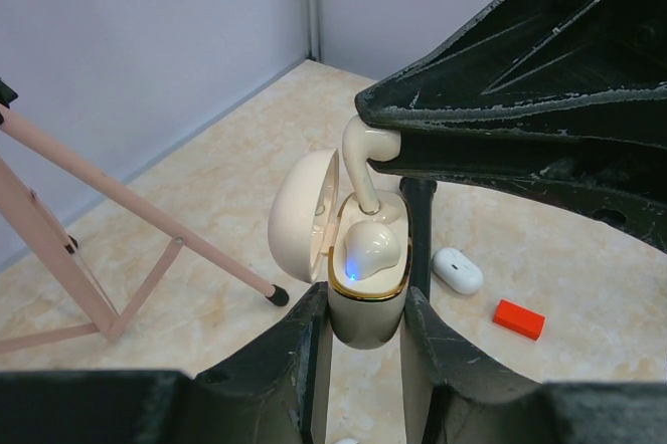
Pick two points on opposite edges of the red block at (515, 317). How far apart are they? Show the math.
True size ~ 5.1 cm
Edge pixels: (496, 309), (541, 329)
Size in the image = sqrt((541 - 496)**2 + (329 - 309)**2) = 49 px
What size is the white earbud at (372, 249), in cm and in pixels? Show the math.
True size ~ 1.5 cm
Edge pixels: (346, 250), (401, 248)
Size in the image = sqrt((401 - 346)**2 + (250 - 248)**2) = 55 px
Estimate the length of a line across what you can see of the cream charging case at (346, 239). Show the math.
True size ~ 4.8 cm
Edge pixels: (290, 171), (403, 308)
Size in the image = sqrt((403 - 290)**2 + (308 - 171)**2) = 178 px
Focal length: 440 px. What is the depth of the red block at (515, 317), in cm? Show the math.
Depth = focal length * true size / size in the image = 440 * 5.1 / 49 = 45.8 cm
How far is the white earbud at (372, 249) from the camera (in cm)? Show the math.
Depth = focal length * true size / size in the image = 440 * 1.5 / 55 = 12.0 cm
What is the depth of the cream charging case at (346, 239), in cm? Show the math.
Depth = focal length * true size / size in the image = 440 * 4.8 / 178 = 11.9 cm
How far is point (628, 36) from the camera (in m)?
0.120
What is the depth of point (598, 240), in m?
0.566
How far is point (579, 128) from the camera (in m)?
0.111
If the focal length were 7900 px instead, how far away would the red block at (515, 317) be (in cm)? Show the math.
Depth = focal length * true size / size in the image = 7900 * 5.1 / 49 = 822.2 cm
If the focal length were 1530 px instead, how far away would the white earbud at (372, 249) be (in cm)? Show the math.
Depth = focal length * true size / size in the image = 1530 * 1.5 / 55 = 41.7 cm
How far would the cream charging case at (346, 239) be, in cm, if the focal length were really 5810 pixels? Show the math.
Depth = focal length * true size / size in the image = 5810 * 4.8 / 178 = 156.7 cm
